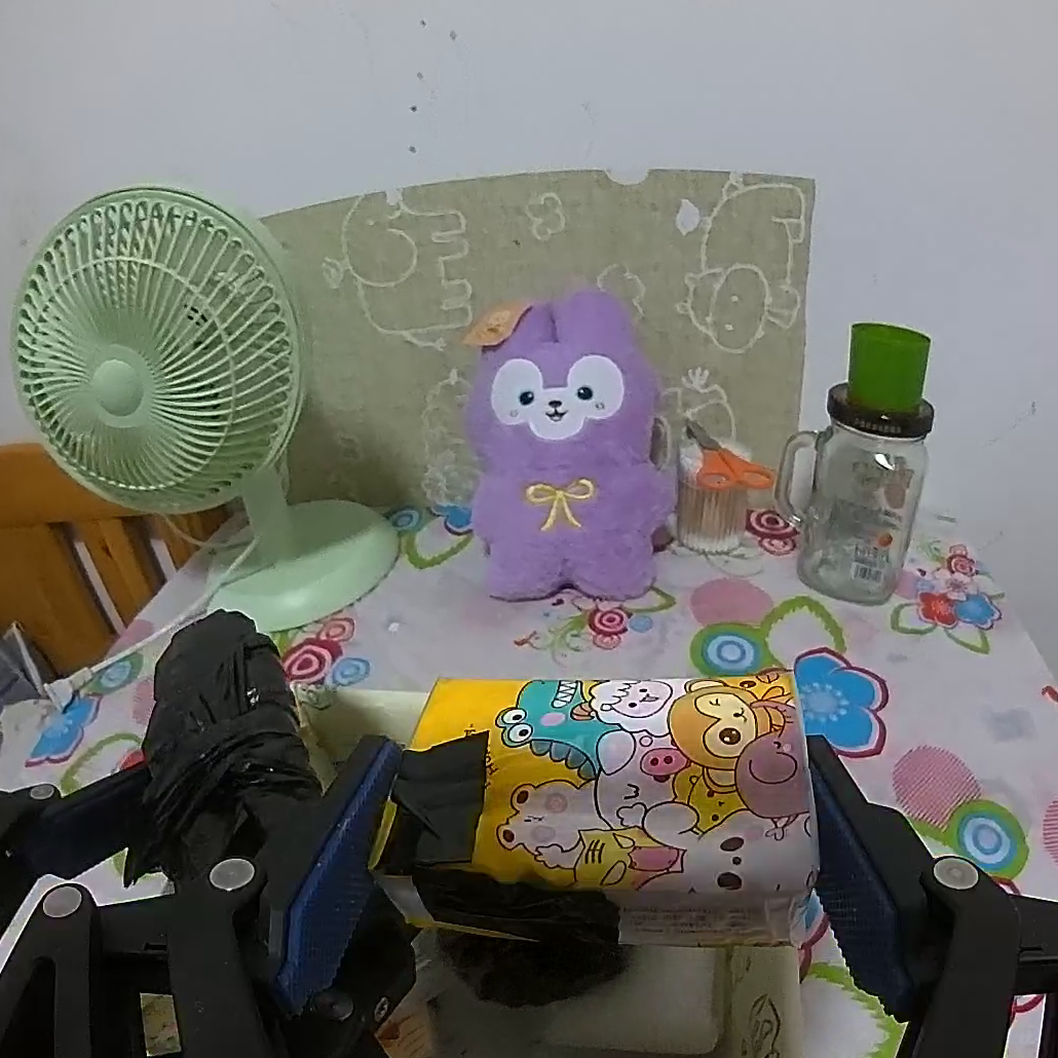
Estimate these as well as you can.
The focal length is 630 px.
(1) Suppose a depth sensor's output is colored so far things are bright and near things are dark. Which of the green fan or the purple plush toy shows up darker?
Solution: the green fan
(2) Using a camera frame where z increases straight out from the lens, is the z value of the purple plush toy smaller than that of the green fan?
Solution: no
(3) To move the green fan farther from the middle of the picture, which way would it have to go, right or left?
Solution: left
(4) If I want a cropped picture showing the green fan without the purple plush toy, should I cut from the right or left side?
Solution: right
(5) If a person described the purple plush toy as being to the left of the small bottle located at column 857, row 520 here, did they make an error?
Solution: no
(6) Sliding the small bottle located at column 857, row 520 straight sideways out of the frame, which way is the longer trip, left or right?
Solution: left
